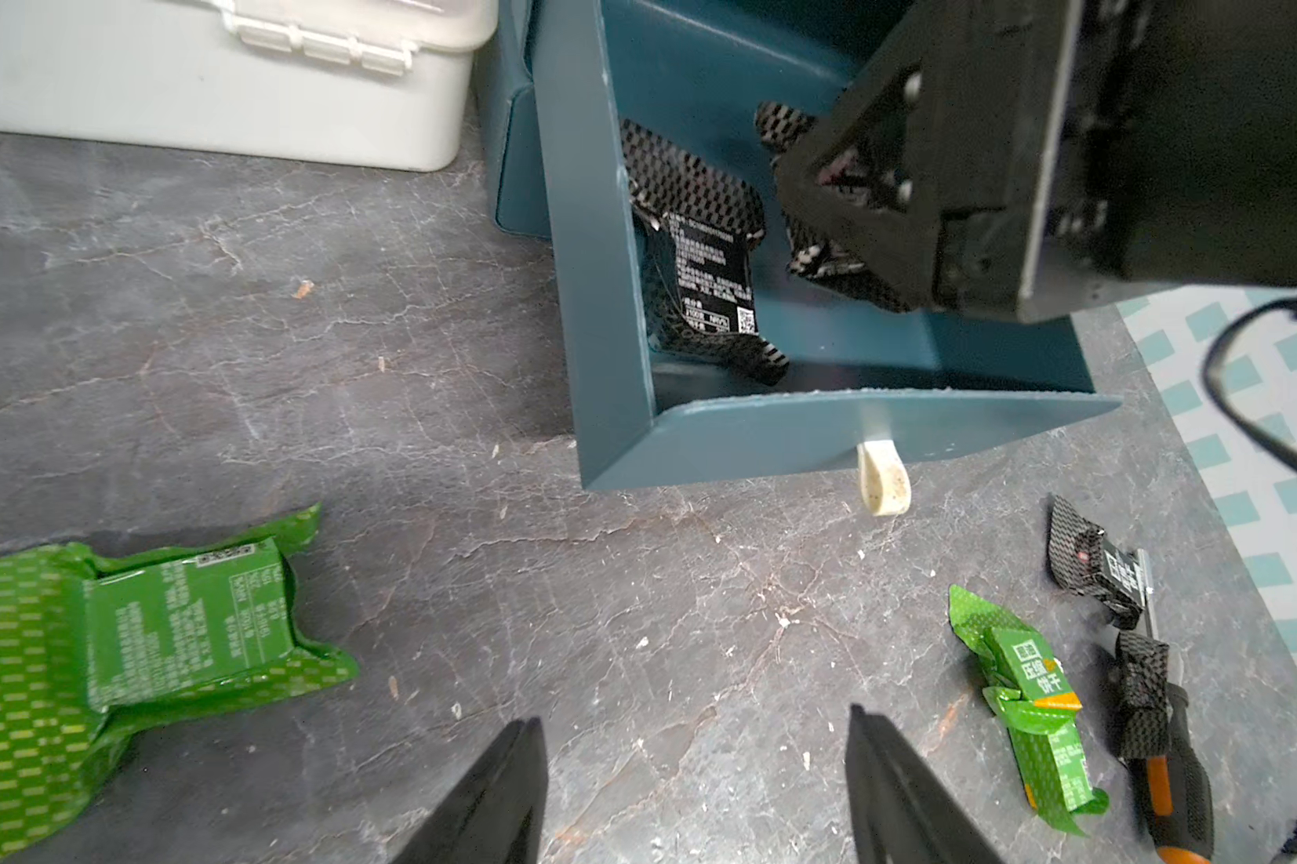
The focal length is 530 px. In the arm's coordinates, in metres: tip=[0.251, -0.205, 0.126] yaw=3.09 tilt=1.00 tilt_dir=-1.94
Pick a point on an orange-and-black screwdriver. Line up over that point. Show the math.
Orange-and-black screwdriver: pixel (1176, 797)
Going straight down, the gripper lands at: (548, 742)
Error right in the picture ~ 0.347 m
Error up in the picture ~ -0.030 m
Picture right, in the arm's axes = (cos(yaw), sin(yaw)) = (cos(3.09), sin(3.09)) = (-0.999, 0.052)
Picture up, in the arm's axes = (-sin(yaw), cos(yaw)) = (-0.052, -0.999)
Move = error right * picture right + error up * picture up = 0.347 * (-0.999, 0.052) + (-0.030) * (-0.052, -0.999) = (-0.345, 0.048) m
Target = tip + move = (0.251, -0.205) + (-0.345, 0.048) = (-0.094, -0.157) m
Distance to move = sqrt((-0.345)**2 + 0.048**2) = 0.348 m
Already lined up (within 0.02 m)? 0.348 >= 0.02, so no
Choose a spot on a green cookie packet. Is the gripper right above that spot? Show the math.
Green cookie packet: pixel (133, 652)
Going straight down, the gripper lands at: (548, 742)
Error right in the picture ~ -0.115 m
Error up in the picture ~ 0.021 m
Picture right, in the arm's axes = (cos(yaw), sin(yaw)) = (cos(3.09), sin(3.09)) = (-0.999, 0.052)
Picture up, in the arm's axes = (-sin(yaw), cos(yaw)) = (-0.052, -0.999)
Move = error right * picture right + error up * picture up = -0.115 * (-0.999, 0.052) + 0.021 * (-0.052, -0.999) = (0.114, -0.027) m
Target = tip + move = (0.251, -0.205) + (0.114, -0.027) = (0.365, -0.232) m
Distance to move = sqrt(0.114**2 + (-0.027)**2) = 0.117 m
Lined up (within 0.02 m)? 0.117 >= 0.02, so no
